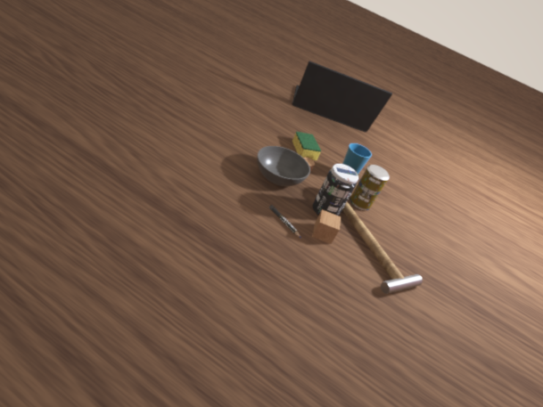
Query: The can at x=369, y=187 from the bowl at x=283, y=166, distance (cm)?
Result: 25.6 centimetres
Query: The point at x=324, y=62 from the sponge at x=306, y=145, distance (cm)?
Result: 114.7 centimetres
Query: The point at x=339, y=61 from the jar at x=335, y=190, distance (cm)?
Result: 158.3 centimetres
